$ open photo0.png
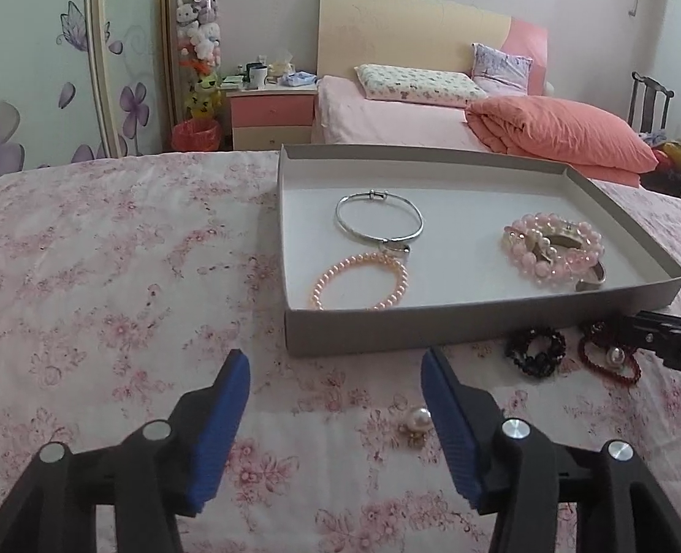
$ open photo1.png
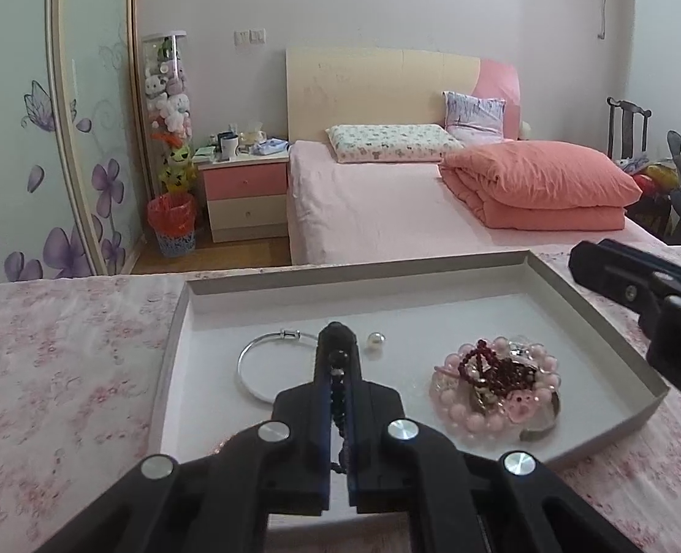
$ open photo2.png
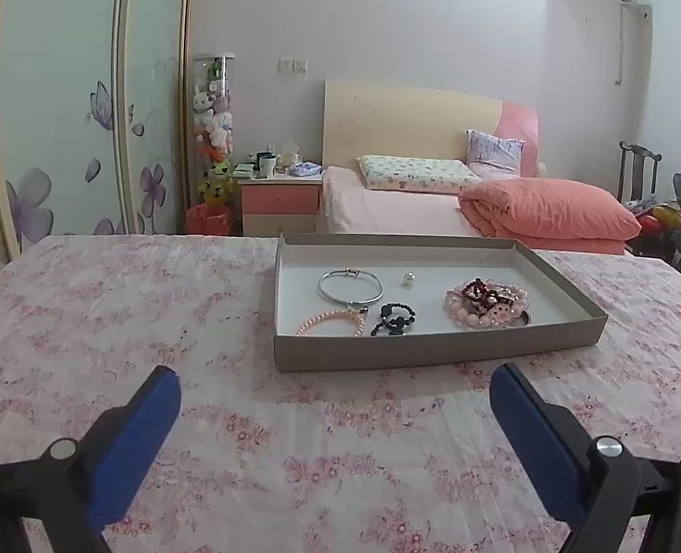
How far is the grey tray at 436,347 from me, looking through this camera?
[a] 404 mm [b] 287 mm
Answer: [b] 287 mm
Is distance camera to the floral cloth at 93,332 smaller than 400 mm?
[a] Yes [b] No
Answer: [a] Yes
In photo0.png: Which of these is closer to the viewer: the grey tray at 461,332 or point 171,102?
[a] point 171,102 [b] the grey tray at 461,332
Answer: [b] the grey tray at 461,332
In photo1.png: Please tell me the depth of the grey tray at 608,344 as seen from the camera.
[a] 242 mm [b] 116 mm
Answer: [a] 242 mm
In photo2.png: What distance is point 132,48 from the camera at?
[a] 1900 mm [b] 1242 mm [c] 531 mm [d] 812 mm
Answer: [b] 1242 mm
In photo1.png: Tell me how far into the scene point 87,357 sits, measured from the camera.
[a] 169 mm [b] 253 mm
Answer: [b] 253 mm
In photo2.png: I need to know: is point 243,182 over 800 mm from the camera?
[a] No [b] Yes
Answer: [b] Yes
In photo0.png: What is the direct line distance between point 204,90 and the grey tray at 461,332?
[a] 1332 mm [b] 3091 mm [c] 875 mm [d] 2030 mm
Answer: [d] 2030 mm
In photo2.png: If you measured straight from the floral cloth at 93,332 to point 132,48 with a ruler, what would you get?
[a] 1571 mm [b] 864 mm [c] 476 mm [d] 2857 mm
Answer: [a] 1571 mm
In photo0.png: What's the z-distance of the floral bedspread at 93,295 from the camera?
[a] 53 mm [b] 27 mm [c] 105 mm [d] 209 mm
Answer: [d] 209 mm
